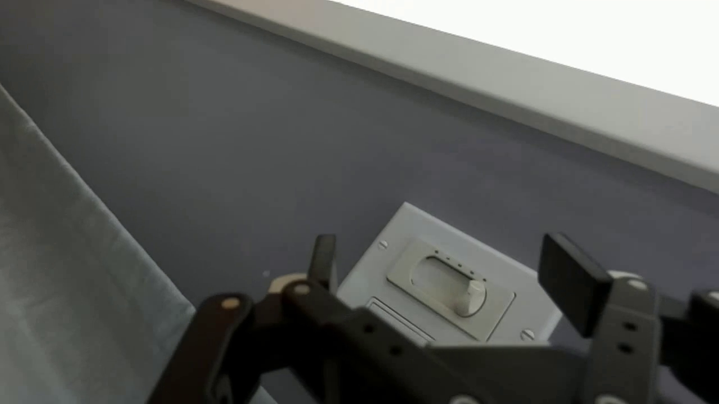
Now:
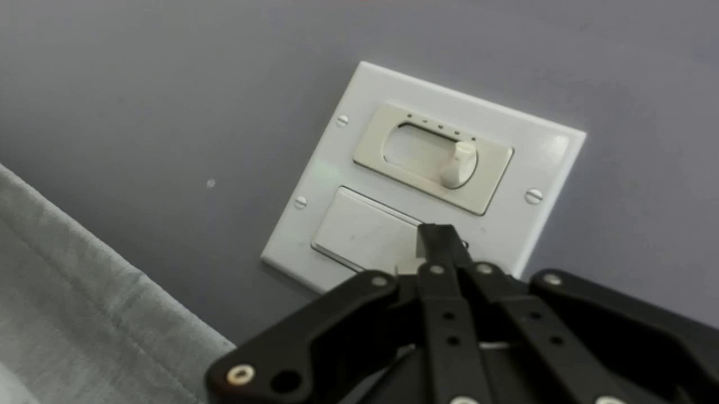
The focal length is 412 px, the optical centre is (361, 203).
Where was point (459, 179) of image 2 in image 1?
[469, 310]
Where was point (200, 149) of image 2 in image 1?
[264, 245]
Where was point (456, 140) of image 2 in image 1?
[470, 278]
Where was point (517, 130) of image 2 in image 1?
[519, 279]
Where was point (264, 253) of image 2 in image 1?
hidden
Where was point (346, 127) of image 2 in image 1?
[385, 251]
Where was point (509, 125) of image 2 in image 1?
[513, 274]
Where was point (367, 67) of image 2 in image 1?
[409, 207]
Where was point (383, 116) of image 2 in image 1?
[415, 248]
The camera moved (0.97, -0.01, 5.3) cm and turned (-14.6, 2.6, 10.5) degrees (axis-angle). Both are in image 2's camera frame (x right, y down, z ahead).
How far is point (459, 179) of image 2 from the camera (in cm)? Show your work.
In image 1: (469, 310)
Lens distortion: small
With the camera's turn undone = (469, 310) rotated by (14.6, -2.6, -10.5) degrees = (454, 184)
Parallax in x = 454 − 459 = -5 px, too small to triangulate
Depth ≈ 17.6 cm
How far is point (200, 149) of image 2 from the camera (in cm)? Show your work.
In image 1: (264, 245)
Lens distortion: small
With the camera's turn undone = (264, 245) rotated by (14.6, -2.6, -10.5) degrees = (244, 159)
Parallax in x = 244 − 200 = 44 px
Pixels from centre = 244 − 361 = -117 px
Depth = (focal length × move right − pixels from centre × move ahead) / parallax = (412 × 0.97 − (-117) × 5.3) / 44 = (399.64 − (-620.1)) / 44 = 1019.74 / 44 = 23.2 cm
